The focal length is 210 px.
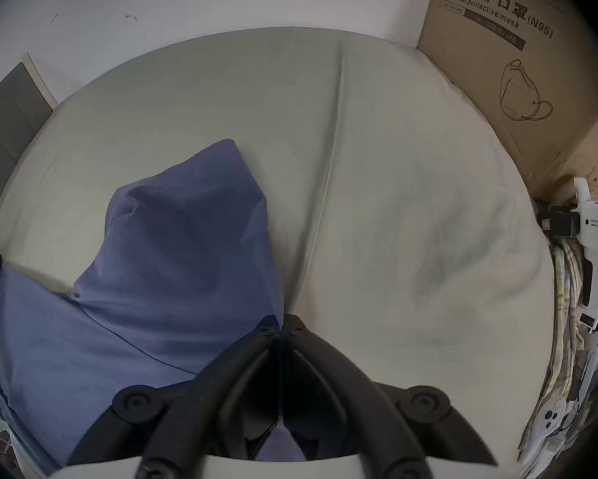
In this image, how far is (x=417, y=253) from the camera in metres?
0.144

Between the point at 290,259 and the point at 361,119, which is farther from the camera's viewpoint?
the point at 361,119

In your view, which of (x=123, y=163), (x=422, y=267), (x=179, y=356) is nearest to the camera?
(x=179, y=356)

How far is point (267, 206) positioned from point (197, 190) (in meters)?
0.059

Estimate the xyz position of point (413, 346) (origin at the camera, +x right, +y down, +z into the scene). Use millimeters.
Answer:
(80, 74, 119)

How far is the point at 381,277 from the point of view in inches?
5.34

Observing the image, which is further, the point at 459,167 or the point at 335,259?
the point at 459,167

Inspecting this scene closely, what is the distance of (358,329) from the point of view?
0.122 meters

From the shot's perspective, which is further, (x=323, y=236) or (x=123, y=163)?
(x=123, y=163)

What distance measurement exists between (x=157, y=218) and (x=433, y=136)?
30.6cm

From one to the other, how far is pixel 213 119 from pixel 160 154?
6.9cm

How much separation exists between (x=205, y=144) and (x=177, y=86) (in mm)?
182

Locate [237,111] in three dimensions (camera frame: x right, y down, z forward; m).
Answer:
(-0.067, -0.143, 0.195)

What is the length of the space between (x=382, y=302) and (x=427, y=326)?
4.3 cm

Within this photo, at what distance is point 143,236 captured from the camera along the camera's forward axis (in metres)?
0.130

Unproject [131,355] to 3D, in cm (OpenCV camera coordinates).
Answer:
(-12.5, 9.1, 10.7)

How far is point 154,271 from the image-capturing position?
5.01 inches

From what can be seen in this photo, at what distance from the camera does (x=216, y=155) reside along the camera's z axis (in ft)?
0.522

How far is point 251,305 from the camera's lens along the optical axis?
4.95 inches

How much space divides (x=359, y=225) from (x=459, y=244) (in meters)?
0.099

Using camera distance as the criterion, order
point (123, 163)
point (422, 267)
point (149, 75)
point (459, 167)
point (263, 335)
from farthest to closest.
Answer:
point (149, 75)
point (459, 167)
point (123, 163)
point (422, 267)
point (263, 335)

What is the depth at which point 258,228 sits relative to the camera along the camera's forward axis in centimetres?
14.4

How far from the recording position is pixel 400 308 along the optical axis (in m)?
0.128
